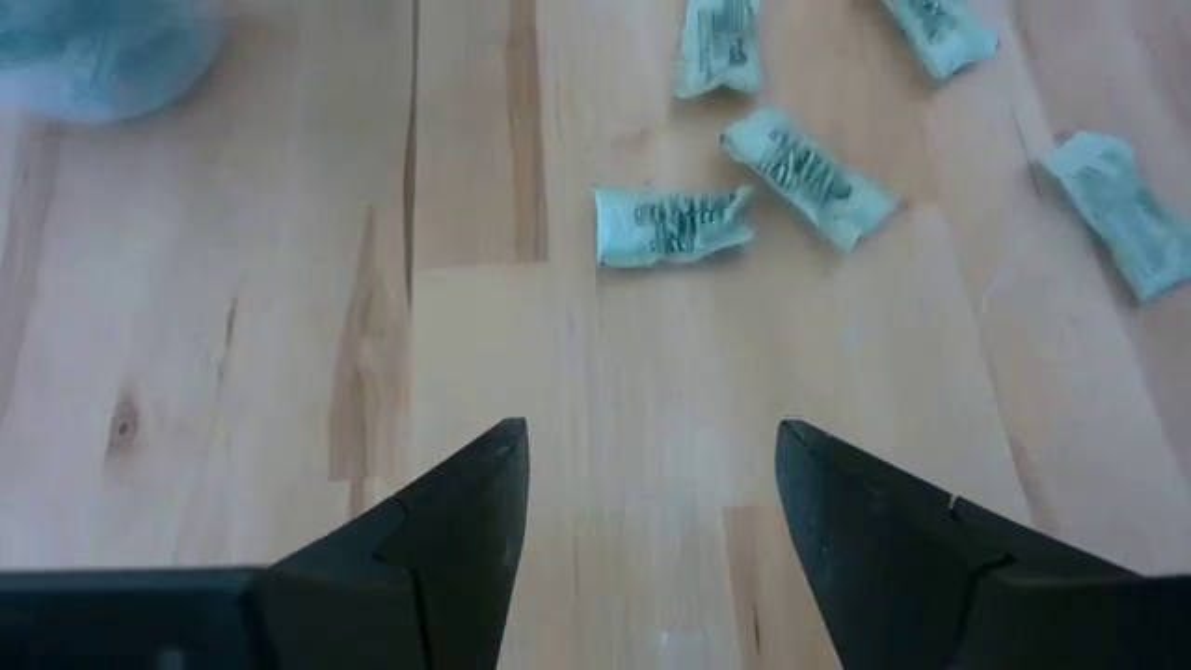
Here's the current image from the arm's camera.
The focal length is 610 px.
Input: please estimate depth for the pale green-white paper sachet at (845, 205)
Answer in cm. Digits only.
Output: 19.3
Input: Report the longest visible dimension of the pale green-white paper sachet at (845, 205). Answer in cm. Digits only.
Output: 5.6
